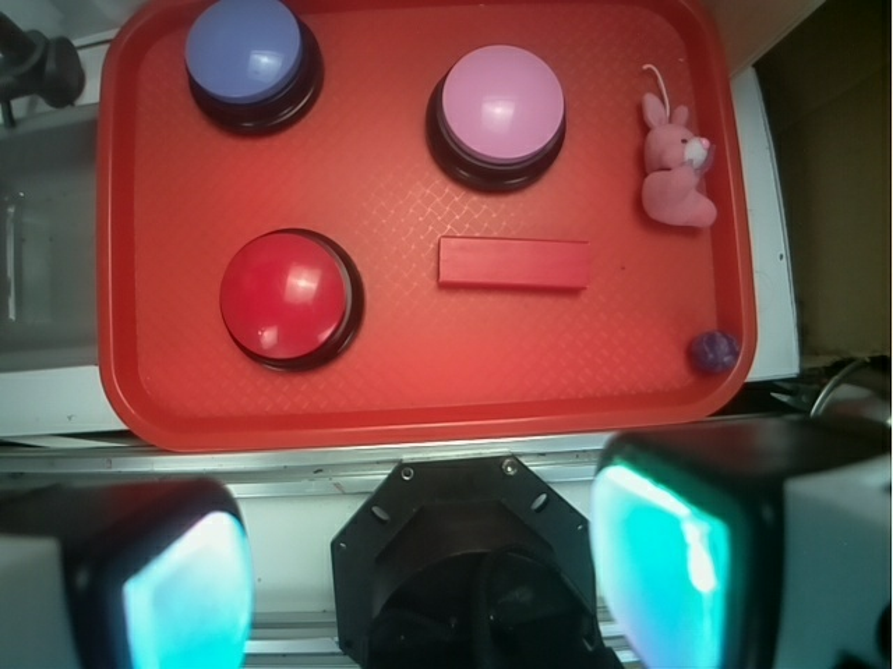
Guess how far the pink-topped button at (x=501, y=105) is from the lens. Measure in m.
0.254 metres
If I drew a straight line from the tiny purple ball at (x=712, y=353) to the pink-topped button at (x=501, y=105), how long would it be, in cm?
19.5 centimetres
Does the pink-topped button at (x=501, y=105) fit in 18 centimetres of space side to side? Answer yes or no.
Yes
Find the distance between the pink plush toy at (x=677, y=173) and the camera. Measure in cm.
26.4 centimetres
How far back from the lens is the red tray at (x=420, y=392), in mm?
286 millimetres
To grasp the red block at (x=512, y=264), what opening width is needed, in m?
0.031 metres
